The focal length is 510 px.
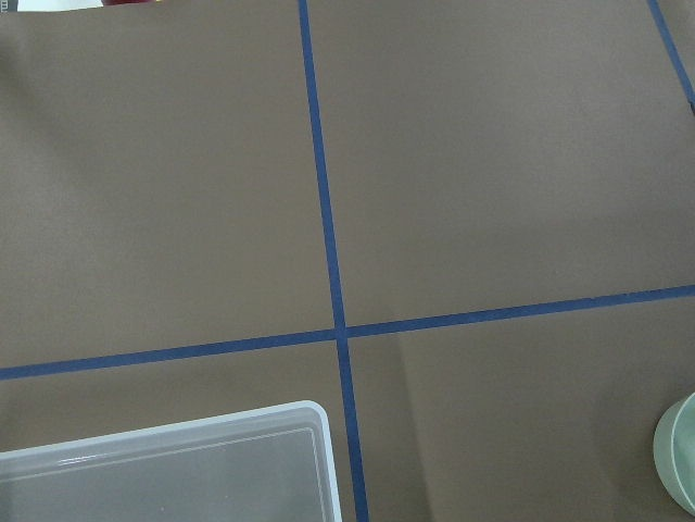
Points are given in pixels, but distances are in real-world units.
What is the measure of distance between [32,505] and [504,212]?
1.569 feet

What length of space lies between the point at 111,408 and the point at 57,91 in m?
0.33

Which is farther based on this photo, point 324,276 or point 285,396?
point 324,276

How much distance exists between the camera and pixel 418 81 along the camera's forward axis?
0.53 metres

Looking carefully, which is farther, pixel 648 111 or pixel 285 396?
pixel 648 111

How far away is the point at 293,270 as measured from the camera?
46.6cm

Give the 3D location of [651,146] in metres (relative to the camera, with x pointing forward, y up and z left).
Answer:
(0.510, 0.119, -0.306)

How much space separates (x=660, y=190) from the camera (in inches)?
19.46

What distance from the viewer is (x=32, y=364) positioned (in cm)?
43.7

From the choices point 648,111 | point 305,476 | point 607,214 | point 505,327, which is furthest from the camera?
point 648,111

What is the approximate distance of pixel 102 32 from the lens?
1.795 feet

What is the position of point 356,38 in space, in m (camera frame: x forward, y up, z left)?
(0.548, 0.244, -0.009)

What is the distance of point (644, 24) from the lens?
0.56m

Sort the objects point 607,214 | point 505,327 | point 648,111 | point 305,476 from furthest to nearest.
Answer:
point 648,111
point 607,214
point 505,327
point 305,476

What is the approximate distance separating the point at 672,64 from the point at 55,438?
27.70 inches

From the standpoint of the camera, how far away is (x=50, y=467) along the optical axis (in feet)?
1.35

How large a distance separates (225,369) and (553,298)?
0.984 feet

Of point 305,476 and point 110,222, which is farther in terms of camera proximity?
point 110,222

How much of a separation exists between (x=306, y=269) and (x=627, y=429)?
308mm

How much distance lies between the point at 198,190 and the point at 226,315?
0.421 ft

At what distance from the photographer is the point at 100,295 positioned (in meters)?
0.46

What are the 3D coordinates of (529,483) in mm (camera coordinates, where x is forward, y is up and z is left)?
(411, -179, -148)

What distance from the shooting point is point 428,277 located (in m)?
0.47
